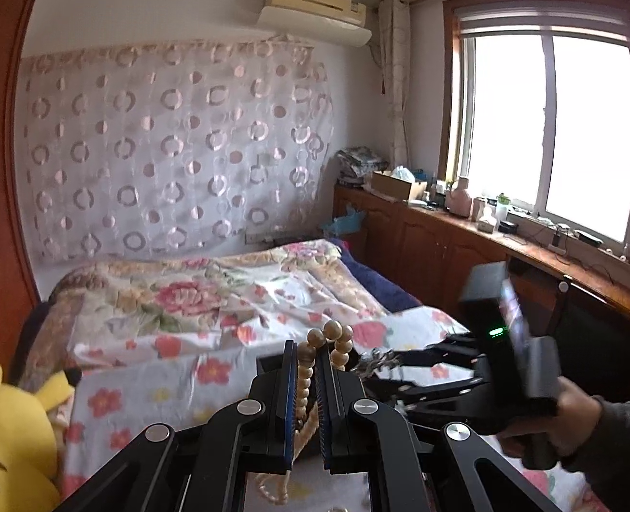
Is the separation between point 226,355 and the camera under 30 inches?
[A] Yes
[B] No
A
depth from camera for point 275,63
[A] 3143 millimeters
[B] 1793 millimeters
B
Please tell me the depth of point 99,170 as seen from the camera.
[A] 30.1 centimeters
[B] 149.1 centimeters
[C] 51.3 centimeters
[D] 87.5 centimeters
B
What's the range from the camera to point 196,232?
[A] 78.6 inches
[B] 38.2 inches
A
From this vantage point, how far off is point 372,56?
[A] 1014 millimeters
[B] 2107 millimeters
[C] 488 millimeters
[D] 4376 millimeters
B
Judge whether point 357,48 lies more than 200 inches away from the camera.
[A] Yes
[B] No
B
